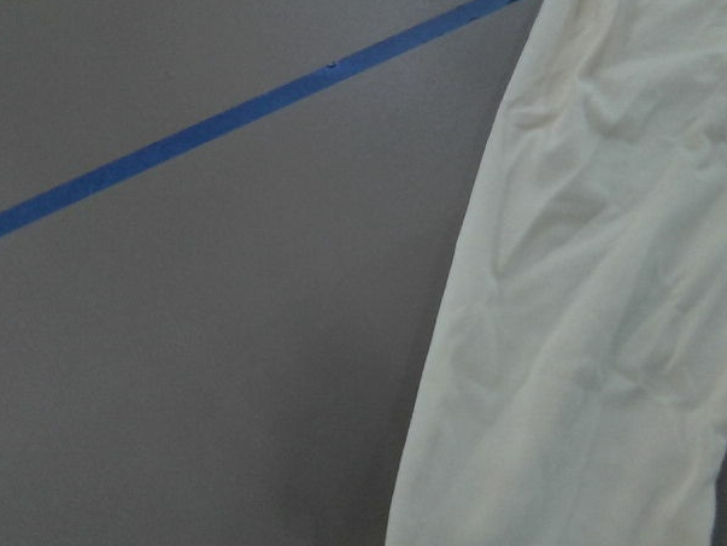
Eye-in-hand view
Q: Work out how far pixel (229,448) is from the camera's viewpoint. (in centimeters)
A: 18.0
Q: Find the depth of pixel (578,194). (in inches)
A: 8.3
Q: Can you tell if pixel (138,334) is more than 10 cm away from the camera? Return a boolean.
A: True
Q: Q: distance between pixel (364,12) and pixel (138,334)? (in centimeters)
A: 16.3
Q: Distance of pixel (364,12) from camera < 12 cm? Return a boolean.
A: False
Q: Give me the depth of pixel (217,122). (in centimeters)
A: 22.4
